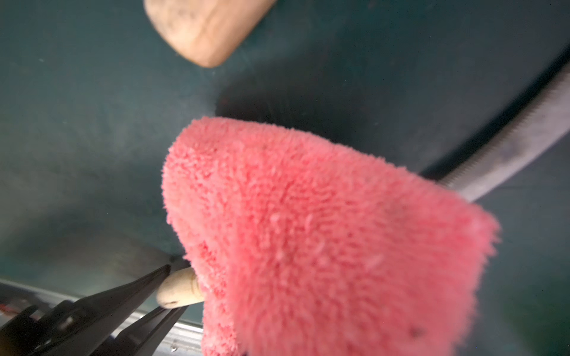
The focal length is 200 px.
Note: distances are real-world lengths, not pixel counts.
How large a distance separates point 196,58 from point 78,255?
0.811 ft

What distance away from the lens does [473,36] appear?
2.52 inches

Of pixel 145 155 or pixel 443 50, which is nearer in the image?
pixel 443 50

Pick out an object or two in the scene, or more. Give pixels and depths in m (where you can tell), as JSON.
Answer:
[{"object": "rag", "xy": [324, 231]}, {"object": "grey curved blade", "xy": [524, 148], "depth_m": 0.074}]

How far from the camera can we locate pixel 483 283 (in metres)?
0.122

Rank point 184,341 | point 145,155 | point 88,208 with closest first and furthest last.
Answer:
point 145,155 → point 88,208 → point 184,341

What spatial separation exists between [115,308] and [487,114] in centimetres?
21.9

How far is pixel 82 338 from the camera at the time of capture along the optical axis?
0.380ft

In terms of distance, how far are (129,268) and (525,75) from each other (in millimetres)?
287

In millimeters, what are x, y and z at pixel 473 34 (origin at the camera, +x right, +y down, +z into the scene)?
(58, -41, 64)

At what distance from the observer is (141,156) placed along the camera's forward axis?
4.54 inches

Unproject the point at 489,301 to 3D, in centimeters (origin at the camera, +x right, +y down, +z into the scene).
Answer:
(13.0, 7.8, 13.1)

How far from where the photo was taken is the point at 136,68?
0.088m

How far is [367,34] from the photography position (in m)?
0.068

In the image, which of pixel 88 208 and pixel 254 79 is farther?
pixel 88 208

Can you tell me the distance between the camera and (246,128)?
0.072m

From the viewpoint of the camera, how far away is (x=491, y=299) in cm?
12.9

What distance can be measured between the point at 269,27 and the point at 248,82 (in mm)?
20
